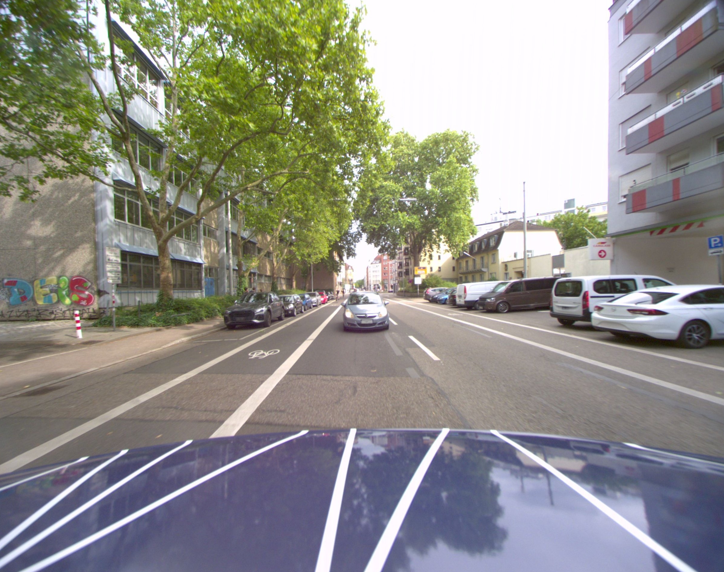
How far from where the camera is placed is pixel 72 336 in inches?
383

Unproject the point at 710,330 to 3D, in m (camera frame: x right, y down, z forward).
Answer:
(8.05, 1.04, 6.57)

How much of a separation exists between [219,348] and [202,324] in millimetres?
6082

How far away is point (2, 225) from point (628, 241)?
33.2 metres

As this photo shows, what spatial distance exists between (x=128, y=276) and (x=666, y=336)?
2223 centimetres

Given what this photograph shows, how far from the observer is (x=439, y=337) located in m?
9.19

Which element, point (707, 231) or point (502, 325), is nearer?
point (502, 325)

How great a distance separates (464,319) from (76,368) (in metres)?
14.8

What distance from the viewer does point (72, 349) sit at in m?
8.14

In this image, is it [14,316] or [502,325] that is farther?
[14,316]

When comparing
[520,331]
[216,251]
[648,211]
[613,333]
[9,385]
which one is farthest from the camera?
[216,251]

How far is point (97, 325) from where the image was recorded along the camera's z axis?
36.3ft

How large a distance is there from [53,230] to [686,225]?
29.6 meters

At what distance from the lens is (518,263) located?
41.4 meters

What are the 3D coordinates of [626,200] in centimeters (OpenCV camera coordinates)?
(1251, -404, 1349)

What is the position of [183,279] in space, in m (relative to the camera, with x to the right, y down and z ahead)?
(-13.47, -0.48, 20.19)

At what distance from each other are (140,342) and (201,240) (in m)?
15.8

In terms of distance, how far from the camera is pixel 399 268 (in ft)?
256

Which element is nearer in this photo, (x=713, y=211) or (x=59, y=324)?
(x=713, y=211)

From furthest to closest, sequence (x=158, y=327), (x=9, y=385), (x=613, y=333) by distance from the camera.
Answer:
(x=158, y=327) > (x=613, y=333) > (x=9, y=385)

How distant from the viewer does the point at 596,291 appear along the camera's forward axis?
10.7 metres

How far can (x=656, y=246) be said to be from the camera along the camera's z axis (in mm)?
15686

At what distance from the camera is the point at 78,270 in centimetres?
1363
